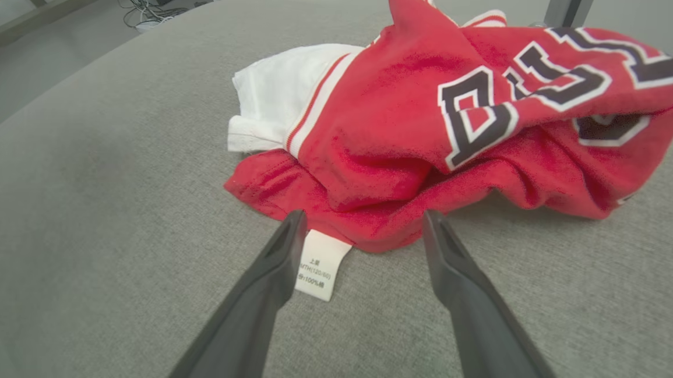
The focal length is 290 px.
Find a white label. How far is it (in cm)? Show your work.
Position in the image: (323, 253)
Endpoints: (307, 293), (331, 236)
Size in pixels = √((331 − 307)² + (293 − 236)²) = 62 px
Actual size ≈ 3.0 cm
Depth = focal length × actual size / size in pixels = 290 × 3.0 / 62 = 14.0 cm
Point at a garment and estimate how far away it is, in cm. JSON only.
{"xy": [380, 148], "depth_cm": 12.3}
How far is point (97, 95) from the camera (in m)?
0.309
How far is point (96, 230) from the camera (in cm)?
19.2
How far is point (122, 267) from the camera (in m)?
0.171
